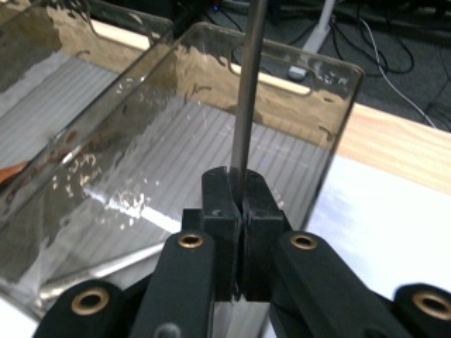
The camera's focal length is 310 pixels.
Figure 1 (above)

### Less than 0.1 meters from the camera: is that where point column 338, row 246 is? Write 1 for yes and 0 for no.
0

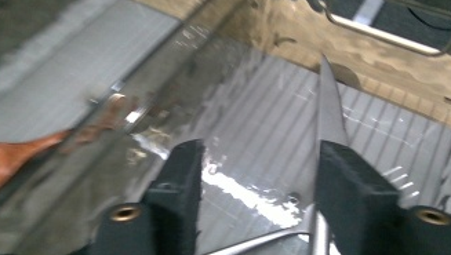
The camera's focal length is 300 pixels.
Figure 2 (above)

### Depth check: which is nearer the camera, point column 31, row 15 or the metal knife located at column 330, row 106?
the metal knife located at column 330, row 106

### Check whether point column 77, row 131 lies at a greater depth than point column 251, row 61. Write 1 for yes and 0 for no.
0

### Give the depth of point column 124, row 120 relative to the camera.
approx. 0.156 meters

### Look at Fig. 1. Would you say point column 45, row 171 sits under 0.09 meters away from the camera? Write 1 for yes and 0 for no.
0

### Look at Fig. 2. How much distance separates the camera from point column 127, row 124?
approx. 0.159 meters

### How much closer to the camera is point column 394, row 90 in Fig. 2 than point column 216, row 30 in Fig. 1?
0.054 meters

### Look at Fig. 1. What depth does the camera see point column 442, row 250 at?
approx. 0.244 meters

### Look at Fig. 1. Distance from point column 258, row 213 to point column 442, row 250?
approx. 0.231 meters

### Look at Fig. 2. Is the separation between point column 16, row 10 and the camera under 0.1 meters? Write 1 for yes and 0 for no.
0

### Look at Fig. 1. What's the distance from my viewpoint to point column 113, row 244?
approx. 0.239 meters

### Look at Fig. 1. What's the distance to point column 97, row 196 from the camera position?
approx. 0.258 meters

